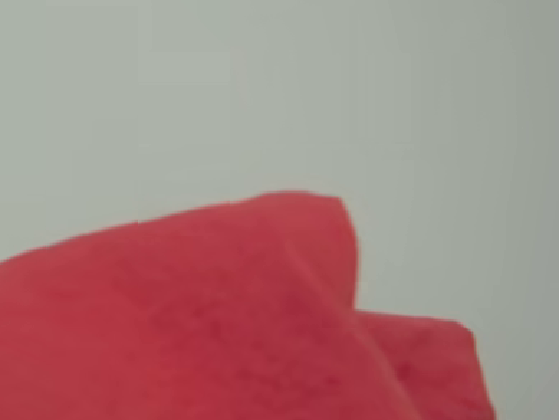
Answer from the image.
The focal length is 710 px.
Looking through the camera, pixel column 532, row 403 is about 568 millimeters away.
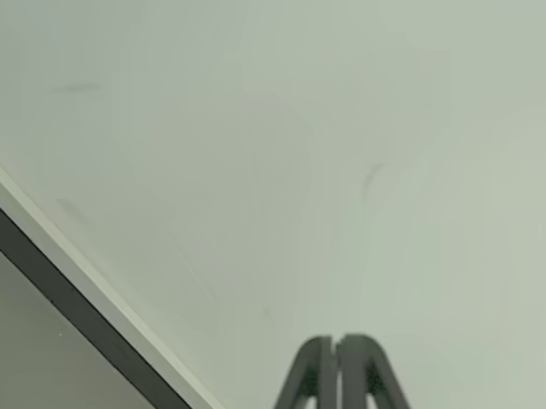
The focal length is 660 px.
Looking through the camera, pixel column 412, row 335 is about 644 millimeters away.
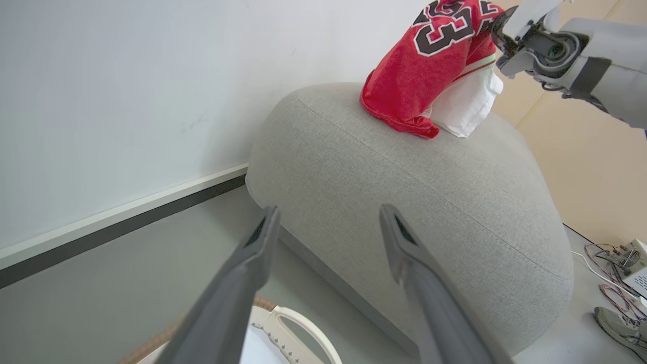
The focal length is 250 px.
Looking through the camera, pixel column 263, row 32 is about 439 millimeters away.
